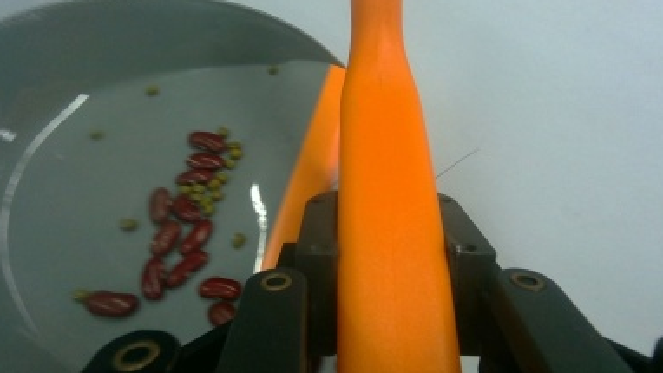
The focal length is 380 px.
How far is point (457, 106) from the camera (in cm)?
19.1
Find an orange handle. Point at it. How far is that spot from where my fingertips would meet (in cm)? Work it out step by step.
Where the fingertips would meet: at (374, 222), depth ~ 11.2 cm
Orange handle: at (398, 337), depth ~ 6.9 cm
Forward = object depth - fingertip depth = 6.9 - 11.2 = -4.3 cm
Right of the fingertips ~ 0.1 cm
Down from the fingertips ~ 1.9 cm
Distance = sqrt(forward**2 + right**2 + down**2) = sqrt((-4.3)**2 + 0.1**2 + 1.9**2) = 4.7 cm
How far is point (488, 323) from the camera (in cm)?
7.4
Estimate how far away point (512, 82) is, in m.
0.202
